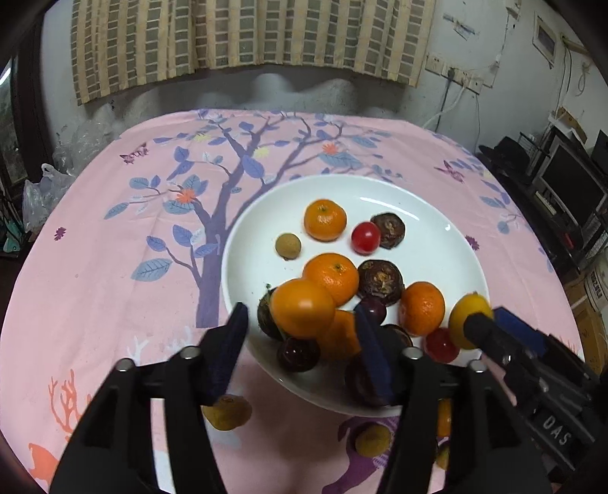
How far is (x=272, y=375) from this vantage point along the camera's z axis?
126mm

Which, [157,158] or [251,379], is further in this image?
[157,158]

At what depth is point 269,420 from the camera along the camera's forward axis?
0.134m

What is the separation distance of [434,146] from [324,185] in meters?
0.378

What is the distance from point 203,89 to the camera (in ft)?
2.298

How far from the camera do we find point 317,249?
23.3cm

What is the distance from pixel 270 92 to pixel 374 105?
0.427 m

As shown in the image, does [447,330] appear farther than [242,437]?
Yes

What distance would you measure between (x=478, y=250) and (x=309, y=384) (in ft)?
0.935

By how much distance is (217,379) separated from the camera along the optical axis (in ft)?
0.219

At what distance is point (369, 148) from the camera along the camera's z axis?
15.15 inches

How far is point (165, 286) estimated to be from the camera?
19.3 centimetres

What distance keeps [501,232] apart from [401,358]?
0.372 m

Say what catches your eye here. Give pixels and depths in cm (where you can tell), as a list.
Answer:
- orange fruit (303, 313): 13.2 cm
- pale wall (467, 34)
- red cherry tomato (365, 237): 21.6 cm
- beige-and-grey checked curtain (247, 34)
- pink tablecloth (113, 274): 18.8 cm
- tan longan (288, 246): 21.0 cm

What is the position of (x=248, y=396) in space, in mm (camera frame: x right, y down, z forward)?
(-38, 106, 144)

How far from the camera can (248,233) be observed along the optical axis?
212 mm

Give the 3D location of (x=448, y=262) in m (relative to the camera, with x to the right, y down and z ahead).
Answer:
(0.166, 0.013, 0.226)
